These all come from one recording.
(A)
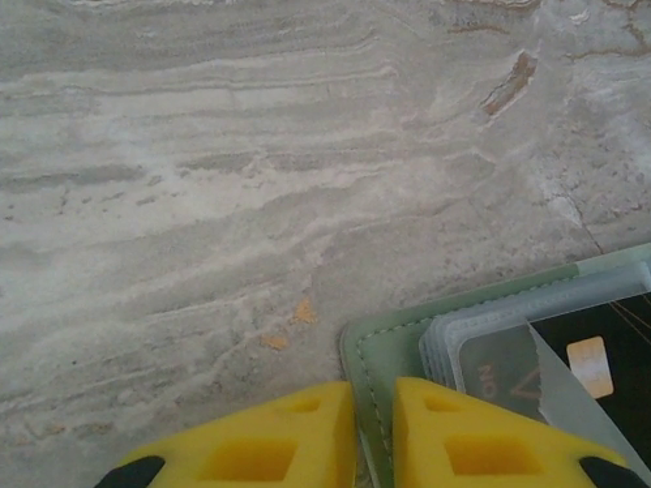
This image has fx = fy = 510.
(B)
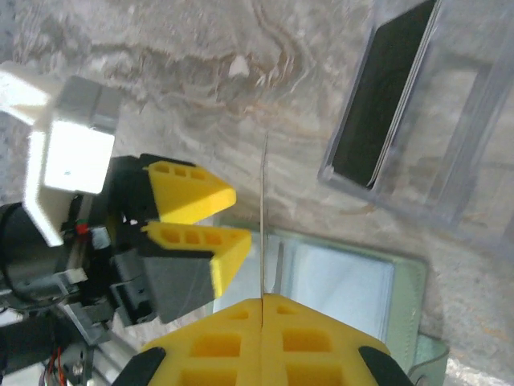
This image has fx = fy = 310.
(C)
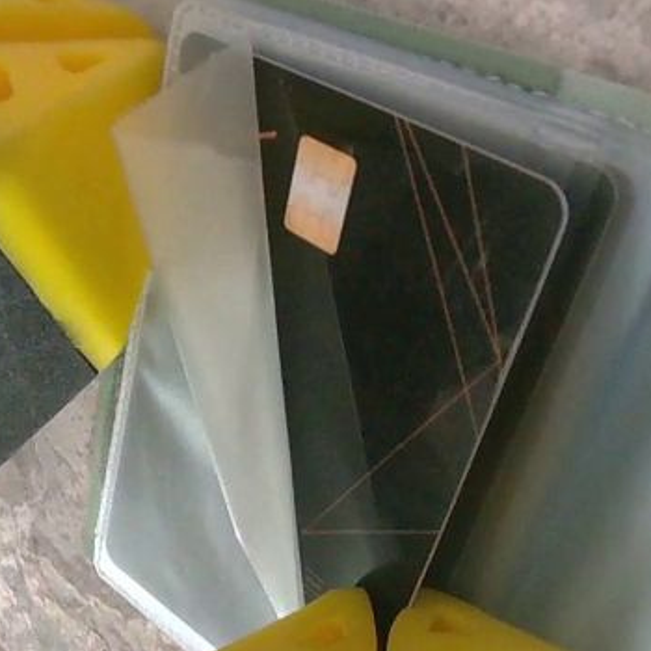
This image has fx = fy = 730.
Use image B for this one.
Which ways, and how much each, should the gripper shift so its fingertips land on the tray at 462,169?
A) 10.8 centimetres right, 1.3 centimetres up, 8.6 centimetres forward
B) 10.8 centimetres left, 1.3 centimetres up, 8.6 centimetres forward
A
